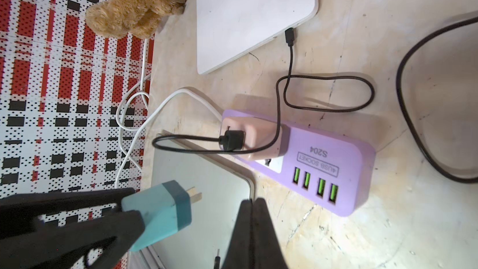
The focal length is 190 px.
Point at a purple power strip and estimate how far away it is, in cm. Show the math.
Location: (337, 159)
Opposite edges: (294, 191), (326, 131)
Apparent span = sqrt((326 - 294)**2 + (191 - 131)**2) = 68 px
Physical span ~ 5.2 cm
Depth = focal length * physical span / apparent span = 190 * 5.2 / 68 = 14.5 cm
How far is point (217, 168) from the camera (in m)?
0.264
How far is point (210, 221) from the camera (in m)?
0.268
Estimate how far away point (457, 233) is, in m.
0.116
